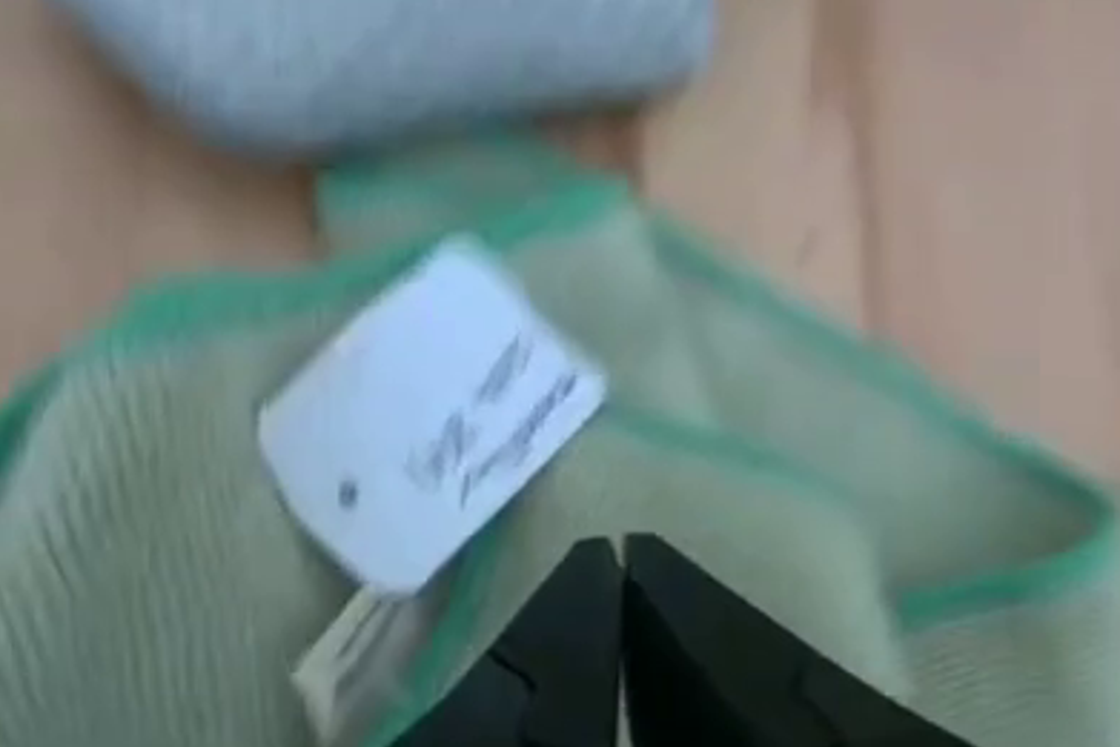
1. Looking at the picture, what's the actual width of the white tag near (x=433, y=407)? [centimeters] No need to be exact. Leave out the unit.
5
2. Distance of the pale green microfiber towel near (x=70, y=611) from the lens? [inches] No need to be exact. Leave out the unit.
5
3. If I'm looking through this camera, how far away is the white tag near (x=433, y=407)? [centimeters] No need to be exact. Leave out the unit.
14
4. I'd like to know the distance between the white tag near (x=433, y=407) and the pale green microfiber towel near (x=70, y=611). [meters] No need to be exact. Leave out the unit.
0.06
